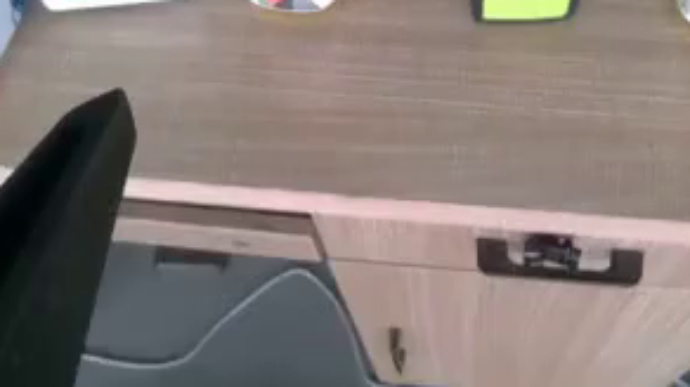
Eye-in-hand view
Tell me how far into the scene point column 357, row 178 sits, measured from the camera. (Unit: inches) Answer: about 17.5 inches
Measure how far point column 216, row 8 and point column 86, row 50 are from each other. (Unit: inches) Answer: about 3.5 inches
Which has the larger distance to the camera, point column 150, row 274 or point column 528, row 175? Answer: point column 150, row 274
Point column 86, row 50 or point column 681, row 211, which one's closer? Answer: point column 681, row 211
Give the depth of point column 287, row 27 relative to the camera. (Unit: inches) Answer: about 19.6 inches
